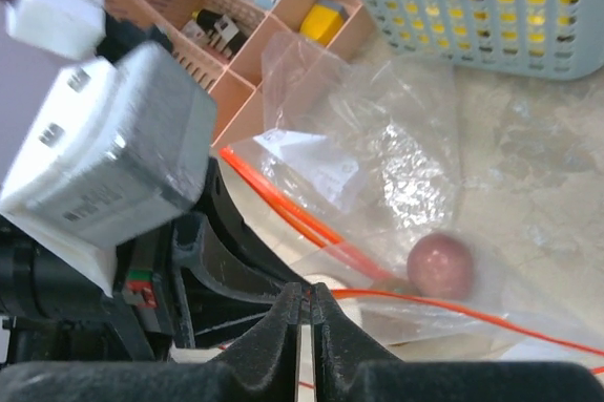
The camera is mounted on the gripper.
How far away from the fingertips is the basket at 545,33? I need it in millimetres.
I estimate 330 millimetres.

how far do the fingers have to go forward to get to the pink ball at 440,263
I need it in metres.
Estimated 0.139 metres.

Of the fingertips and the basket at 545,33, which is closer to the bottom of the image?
The fingertips are nearer the bottom of the image than the basket at 545,33.

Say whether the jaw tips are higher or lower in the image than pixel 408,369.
In the image, the jaw tips appear higher than pixel 408,369.

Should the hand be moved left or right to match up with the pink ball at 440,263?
The pink ball at 440,263? right.

